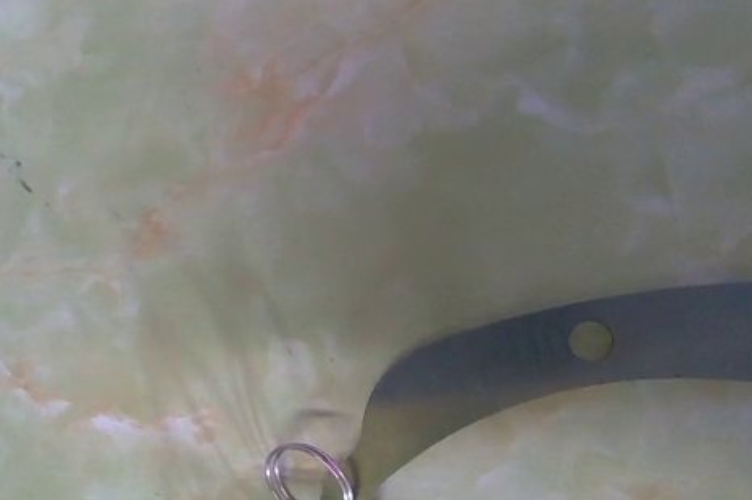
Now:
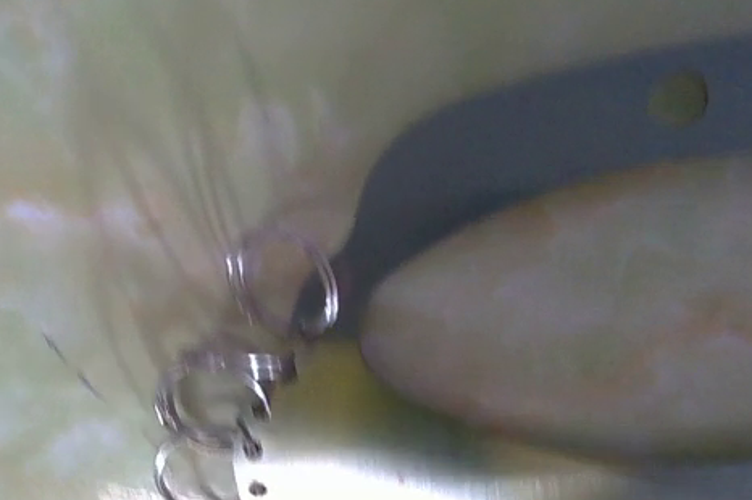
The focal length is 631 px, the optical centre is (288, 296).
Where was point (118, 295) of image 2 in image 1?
[181, 490]
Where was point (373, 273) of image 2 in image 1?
[379, 471]
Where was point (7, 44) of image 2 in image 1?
[92, 297]
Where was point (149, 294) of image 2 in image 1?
[206, 489]
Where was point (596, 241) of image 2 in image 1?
[548, 444]
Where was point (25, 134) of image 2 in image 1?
[106, 364]
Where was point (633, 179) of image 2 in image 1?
[570, 397]
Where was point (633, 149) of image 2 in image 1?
[567, 374]
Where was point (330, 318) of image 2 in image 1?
out of view
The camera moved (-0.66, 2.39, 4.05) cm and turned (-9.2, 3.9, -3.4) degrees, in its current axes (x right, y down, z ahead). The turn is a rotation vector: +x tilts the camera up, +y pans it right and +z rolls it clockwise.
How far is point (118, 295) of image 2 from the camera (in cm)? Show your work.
Same point in image 1: (181, 490)
Lens distortion: small
With the camera's turn undone = (181, 490) rotated by (9.2, -3.9, 3.4) degrees = (132, 378)
Disparity in y = 378 − 295 = 83 px
Pixels from centre = 378 − 296 = 82 px
Depth = (focal length × move down − pixels from centre × move ahead) ÷ disparity = (631 × 2.39 − 82 × 4.05) ÷ 83 = (1508.09 − 332.1) ÷ 83 = 1175.99 ÷ 83 = 14.2 cm
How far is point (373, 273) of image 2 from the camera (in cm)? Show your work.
Same point in image 1: (379, 471)
Lens distortion: small
With the camera's turn undone = (379, 471) rotated by (9.2, -3.9, 3.4) degrees = (326, 368)
Disparity in y = 368 − 273 = 95 px
Pixels from centre = 368 − 296 = 72 px
Depth = (focal length × move down − pixels from centre × move ahead) ÷ disparity = (631 × 2.39 − 72 × 4.05) ÷ 95 = (1508.09 − 291.6) ÷ 95 = 1216.49 ÷ 95 = 12.8 cm
